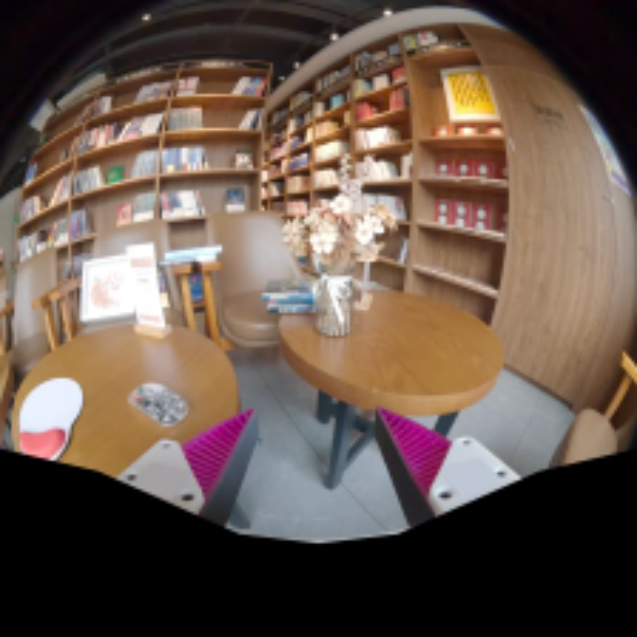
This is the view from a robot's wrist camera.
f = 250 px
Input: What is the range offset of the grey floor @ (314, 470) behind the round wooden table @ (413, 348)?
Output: about 26 cm
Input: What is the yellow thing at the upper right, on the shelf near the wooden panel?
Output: It is a framed picture with a yellow pattern.
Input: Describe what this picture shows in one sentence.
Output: A wide-angle view of a reading area with round wooden tables, chairs and tall shelves full of books, with two gripper fingers at the bottom.
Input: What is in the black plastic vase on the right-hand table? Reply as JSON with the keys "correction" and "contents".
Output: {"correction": "The vase is not black; it is a silvery, clear-looking one.", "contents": "pale flowers"}
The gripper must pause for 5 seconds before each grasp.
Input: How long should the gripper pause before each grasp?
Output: It should pause for 5 seconds.
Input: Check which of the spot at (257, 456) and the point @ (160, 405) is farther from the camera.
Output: the spot at (257, 456)
